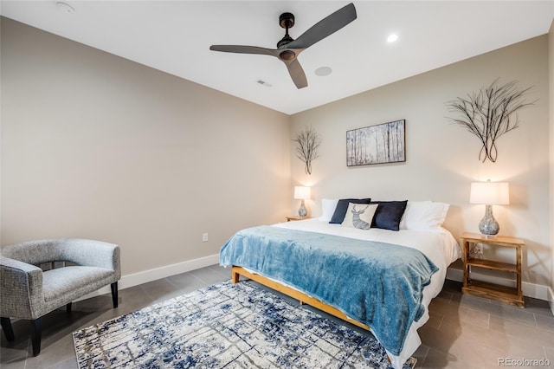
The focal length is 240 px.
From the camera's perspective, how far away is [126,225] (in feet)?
9.76

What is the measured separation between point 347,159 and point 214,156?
232cm

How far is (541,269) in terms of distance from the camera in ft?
8.48

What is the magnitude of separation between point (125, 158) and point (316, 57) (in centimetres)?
270

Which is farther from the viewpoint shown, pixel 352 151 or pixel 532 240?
pixel 352 151

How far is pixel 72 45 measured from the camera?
261 centimetres

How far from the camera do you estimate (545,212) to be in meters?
2.57

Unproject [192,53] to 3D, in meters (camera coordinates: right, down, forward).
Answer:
(-1.02, -1.59, 2.87)

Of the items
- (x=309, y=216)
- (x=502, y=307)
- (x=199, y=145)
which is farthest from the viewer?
(x=309, y=216)

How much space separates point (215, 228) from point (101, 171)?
5.79ft

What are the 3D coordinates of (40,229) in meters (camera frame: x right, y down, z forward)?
(-2.41, 0.45, 2.41)

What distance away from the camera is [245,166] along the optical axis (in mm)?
4340

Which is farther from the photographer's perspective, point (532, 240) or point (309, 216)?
point (309, 216)

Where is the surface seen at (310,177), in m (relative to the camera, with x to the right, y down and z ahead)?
(0.69, -0.15, 4.86)

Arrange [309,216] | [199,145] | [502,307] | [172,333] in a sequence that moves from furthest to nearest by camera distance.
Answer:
[309,216] → [199,145] → [502,307] → [172,333]

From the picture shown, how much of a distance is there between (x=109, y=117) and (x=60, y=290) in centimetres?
193

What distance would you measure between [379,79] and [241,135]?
7.92 feet

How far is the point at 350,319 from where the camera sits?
1.87 metres

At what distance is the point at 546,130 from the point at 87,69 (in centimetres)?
514

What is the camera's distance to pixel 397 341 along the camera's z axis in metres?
1.51

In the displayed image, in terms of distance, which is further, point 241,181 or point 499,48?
point 241,181

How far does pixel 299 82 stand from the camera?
2.67 meters

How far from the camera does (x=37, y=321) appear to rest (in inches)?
69.9
